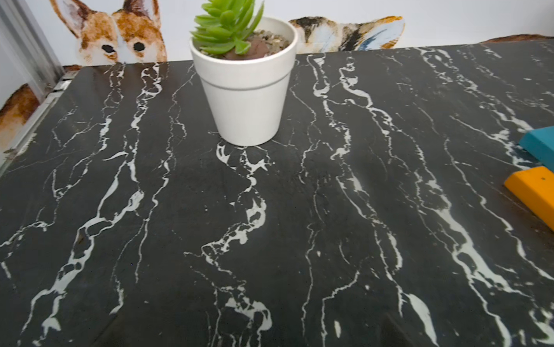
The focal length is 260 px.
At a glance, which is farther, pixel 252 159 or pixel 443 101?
pixel 443 101

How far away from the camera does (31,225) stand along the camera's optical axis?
0.196 meters

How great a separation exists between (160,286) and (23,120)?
0.362m

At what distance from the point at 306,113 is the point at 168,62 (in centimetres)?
22.6

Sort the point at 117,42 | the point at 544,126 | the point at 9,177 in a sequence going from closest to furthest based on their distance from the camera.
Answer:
the point at 9,177, the point at 544,126, the point at 117,42

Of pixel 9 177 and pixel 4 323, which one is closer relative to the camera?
pixel 4 323

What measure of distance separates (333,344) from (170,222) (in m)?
0.140

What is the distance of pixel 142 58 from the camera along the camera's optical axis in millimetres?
397

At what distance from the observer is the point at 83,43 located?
1.216 ft

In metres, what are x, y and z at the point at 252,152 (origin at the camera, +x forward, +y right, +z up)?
(0.258, -0.026, 0.020)

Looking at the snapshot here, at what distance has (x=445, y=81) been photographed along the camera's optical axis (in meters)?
0.346

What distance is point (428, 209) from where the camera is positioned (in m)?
0.220

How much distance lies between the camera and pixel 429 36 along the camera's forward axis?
0.436 meters

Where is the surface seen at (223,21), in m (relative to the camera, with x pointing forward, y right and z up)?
(0.194, -0.041, 0.106)

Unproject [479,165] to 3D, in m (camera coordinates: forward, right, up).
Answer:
(0.253, 0.181, 0.007)

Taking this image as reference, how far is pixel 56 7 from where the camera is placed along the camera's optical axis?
0.337 metres

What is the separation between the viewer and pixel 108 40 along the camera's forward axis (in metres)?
0.373

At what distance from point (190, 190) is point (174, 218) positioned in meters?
0.028

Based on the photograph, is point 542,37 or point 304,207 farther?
point 542,37

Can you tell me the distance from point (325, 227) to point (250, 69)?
125 millimetres

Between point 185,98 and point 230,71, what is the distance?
14.5 centimetres

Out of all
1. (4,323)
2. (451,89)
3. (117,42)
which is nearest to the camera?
(4,323)

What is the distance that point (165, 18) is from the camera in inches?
14.39
